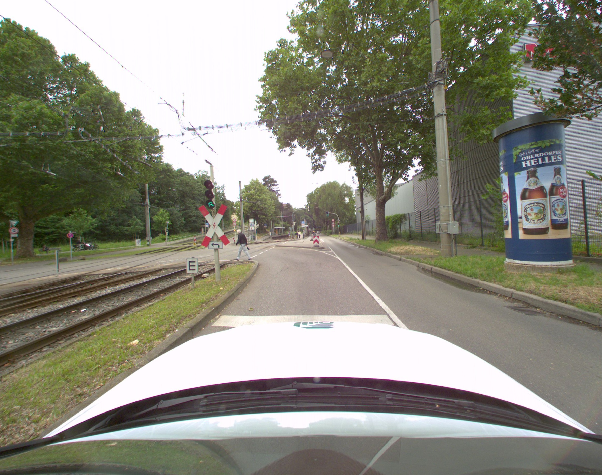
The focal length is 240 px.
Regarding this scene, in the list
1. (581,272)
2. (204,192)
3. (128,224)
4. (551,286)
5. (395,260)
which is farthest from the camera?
(204,192)

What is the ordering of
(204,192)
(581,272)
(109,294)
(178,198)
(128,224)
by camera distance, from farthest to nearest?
(204,192) → (178,198) → (128,224) → (109,294) → (581,272)

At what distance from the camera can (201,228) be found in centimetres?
7356

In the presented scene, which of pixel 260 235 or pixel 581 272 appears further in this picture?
pixel 260 235

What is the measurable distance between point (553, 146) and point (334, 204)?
61.4m

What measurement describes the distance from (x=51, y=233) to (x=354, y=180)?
53.6 metres

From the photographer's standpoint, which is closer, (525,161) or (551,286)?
(551,286)

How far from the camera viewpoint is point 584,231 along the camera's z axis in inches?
307

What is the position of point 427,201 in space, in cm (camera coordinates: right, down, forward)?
(1316, -367, 2473)

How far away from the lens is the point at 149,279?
34.5 feet

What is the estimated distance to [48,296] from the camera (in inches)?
324

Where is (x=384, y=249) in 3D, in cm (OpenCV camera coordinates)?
(550, 78, 1580)

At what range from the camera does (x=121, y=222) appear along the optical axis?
5281cm

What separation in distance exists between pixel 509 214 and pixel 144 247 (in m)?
48.0

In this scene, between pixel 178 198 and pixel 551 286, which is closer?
pixel 551 286

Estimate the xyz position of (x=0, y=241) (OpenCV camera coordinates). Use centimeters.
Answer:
(-3931, 49, 3375)

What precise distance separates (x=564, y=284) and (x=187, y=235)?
219 feet

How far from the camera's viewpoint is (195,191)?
69.3 m

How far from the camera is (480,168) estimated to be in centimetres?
1662

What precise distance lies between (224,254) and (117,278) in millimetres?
8294

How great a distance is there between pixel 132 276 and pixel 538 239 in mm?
14401

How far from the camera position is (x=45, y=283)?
10274 millimetres

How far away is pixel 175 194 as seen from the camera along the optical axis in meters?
61.0
